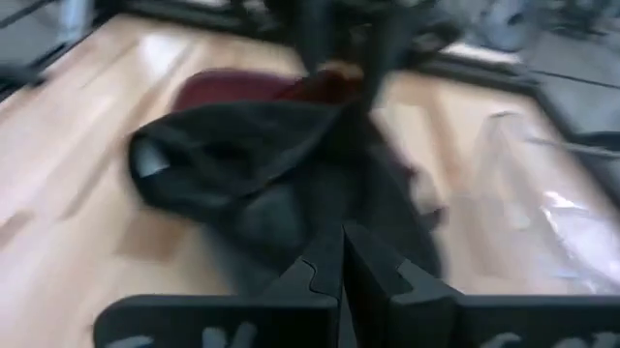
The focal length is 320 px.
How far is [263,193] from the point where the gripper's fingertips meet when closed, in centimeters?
10.1

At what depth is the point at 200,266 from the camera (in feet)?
0.814

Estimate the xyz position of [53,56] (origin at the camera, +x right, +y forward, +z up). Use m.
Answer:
(-0.326, 0.395, 0.152)

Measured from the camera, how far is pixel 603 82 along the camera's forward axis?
9.262ft

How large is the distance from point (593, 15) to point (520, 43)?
132.4 cm

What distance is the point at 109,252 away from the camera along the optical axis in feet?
0.795

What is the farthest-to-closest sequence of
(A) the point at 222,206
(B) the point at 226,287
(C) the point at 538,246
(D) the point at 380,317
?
(C) the point at 538,246 → (B) the point at 226,287 → (A) the point at 222,206 → (D) the point at 380,317

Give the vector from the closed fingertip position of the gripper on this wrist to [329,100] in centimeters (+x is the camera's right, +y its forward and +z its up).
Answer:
(0.2, 9.3, 6.7)

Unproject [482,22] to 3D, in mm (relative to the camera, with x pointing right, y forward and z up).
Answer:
(1588, 2870, 1414)

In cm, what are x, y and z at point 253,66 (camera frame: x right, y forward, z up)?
(-8.5, 46.4, 16.2)

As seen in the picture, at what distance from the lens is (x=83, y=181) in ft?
0.922

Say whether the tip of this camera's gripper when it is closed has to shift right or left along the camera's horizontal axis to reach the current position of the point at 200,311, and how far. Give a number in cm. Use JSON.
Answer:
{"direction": "left", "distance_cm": 2.3}

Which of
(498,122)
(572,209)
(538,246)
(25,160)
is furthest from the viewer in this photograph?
(498,122)

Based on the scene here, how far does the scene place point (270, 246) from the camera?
20.0cm

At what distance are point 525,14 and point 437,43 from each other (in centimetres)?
341.9

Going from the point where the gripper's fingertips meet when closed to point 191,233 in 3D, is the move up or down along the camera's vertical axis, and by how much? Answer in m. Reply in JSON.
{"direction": "down", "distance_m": 0.031}

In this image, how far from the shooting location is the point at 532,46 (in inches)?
122.59

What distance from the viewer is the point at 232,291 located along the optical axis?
237 mm

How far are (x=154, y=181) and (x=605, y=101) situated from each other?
3.576m

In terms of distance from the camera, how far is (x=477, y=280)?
0.935 feet

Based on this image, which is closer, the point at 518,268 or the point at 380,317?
the point at 380,317

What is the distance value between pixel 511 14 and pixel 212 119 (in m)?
3.480

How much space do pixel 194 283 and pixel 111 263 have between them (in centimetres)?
6.5

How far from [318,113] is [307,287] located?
150 millimetres

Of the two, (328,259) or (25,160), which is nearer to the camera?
(328,259)

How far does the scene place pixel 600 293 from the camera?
0.975ft
